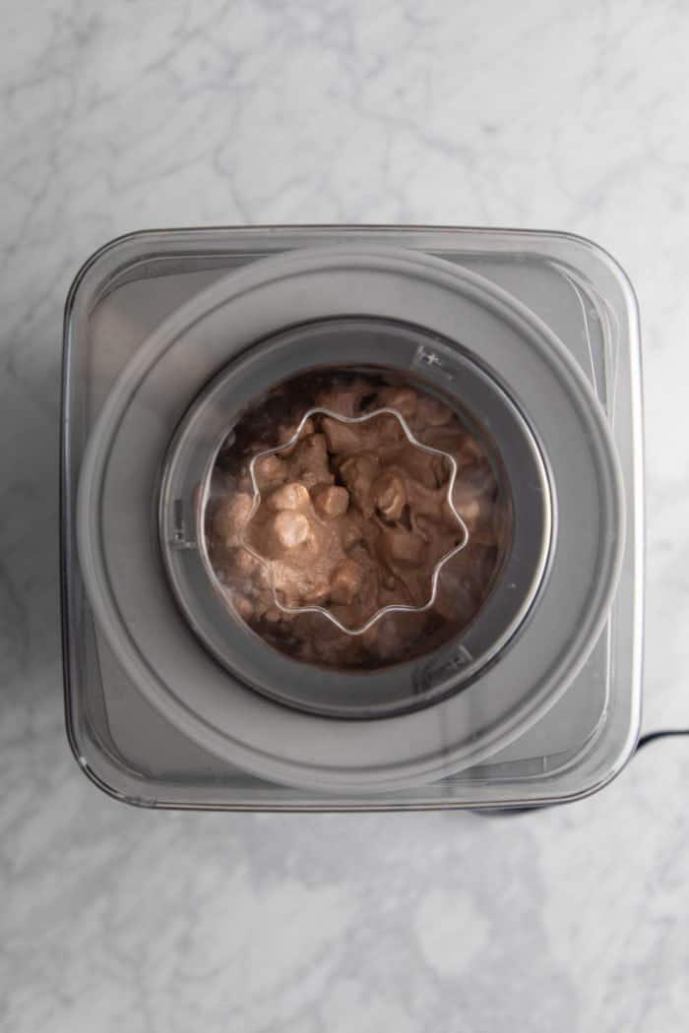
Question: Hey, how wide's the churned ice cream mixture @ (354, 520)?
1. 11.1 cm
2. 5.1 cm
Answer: 1.

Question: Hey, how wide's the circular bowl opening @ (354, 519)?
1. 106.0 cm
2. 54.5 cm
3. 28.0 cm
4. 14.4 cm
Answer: 4.

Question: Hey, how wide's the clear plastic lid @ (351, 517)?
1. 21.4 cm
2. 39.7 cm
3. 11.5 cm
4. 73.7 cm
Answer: 1.

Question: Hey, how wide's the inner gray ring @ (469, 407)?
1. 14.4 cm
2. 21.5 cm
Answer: 1.

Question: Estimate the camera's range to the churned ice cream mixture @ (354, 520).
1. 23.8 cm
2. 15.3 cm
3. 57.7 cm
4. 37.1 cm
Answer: 3.

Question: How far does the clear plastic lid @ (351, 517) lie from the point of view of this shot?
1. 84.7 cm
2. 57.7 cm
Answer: 2.

